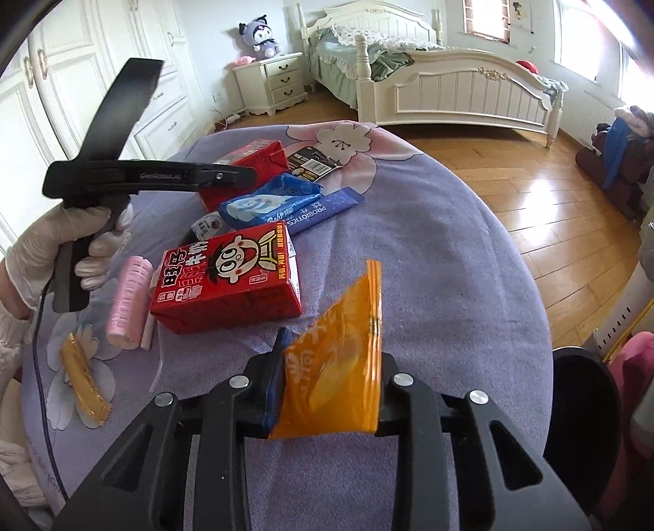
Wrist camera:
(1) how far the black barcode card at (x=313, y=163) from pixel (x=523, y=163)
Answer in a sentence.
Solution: A string stretched from the black barcode card at (x=313, y=163) to pixel (x=523, y=163) would measure 171.0 centimeters.
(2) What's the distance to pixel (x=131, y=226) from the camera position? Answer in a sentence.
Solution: As far as I can tell, pixel (x=131, y=226) is 23.5 centimeters from the camera.
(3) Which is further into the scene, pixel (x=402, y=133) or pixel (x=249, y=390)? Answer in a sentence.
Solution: Between pixel (x=249, y=390) and pixel (x=402, y=133), the one that lies farther from the camera is pixel (x=402, y=133).
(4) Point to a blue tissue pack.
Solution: (x=270, y=200)
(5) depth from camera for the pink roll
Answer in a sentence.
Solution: The pink roll lies at roughly 13.7 centimeters from the camera.
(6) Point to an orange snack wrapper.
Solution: (x=339, y=368)
